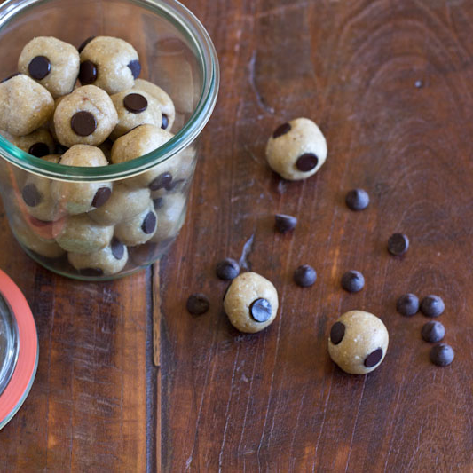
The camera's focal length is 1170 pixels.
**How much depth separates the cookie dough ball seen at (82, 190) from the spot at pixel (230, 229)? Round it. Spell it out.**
Three inches.

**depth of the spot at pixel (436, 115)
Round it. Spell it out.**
Twenty-four inches.

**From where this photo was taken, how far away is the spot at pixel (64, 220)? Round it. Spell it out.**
Twenty inches.

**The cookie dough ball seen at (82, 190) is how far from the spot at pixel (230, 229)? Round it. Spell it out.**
Four inches.

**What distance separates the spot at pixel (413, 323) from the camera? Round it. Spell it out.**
Twenty-two inches.

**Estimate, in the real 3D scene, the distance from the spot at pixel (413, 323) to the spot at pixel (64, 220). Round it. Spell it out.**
Seven inches.

